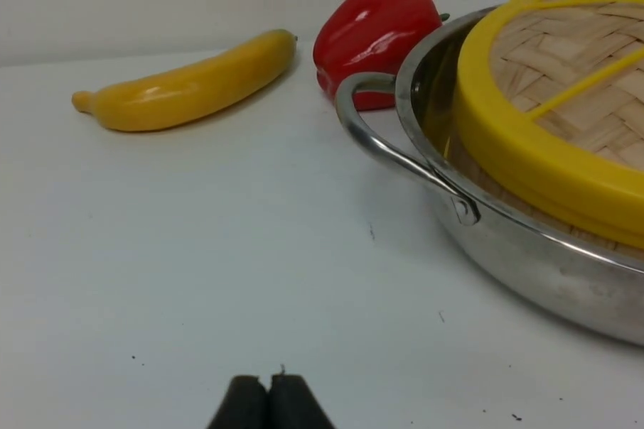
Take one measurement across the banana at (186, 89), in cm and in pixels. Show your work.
Real size ≈ 16.7 cm
Edge pixels: (96, 118), (293, 55)
Size in the image = √((293 - 96)² + (118 - 55)²) = 207 px
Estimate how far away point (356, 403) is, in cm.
27.5
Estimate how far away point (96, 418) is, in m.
0.277
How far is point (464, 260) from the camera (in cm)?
33.8
